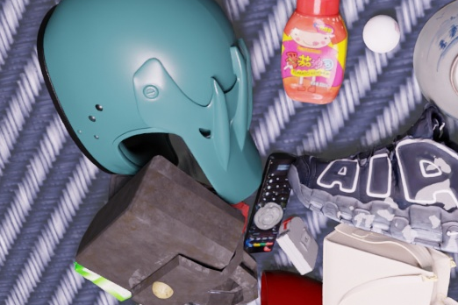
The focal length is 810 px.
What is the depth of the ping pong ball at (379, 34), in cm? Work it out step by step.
Edge pixels: (381, 14), (381, 53)
Physical size across the line of sight ~ 4.3 cm
Size in the image = 53 - 14 = 39 px
Distance from the camera = focal length * physical size / size in the image = 810 * 4.3 / 39 = 89.3 cm
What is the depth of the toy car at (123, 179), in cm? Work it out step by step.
Edge pixels: (109, 180), (249, 209)
Physical size across the line of sight ~ 18.3 cm
Size in the image = sqrt((249 - 109)**2 + (209 - 180)**2) = 143 px
Distance from the camera = focal length * physical size / size in the image = 810 * 18.3 / 143 = 103.7 cm
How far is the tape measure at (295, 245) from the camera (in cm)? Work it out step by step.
Edge pixels: (283, 221), (313, 269)
Physical size across the line of sight ~ 7.1 cm
Size in the image = sqrt((313 - 283)**2 + (269 - 221)**2) = 57 px
Distance from the camera = focal length * physical size / size in the image = 810 * 7.1 / 57 = 100.9 cm
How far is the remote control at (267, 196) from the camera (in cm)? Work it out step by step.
Edge pixels: (288, 152), (253, 254)
Physical size across the line of sight ~ 13.5 cm
Size in the image = sqrt((288 - 253)**2 + (254 - 152)**2) = 108 px
Distance from the camera = focal length * physical size / size in the image = 810 * 13.5 / 108 = 101.2 cm
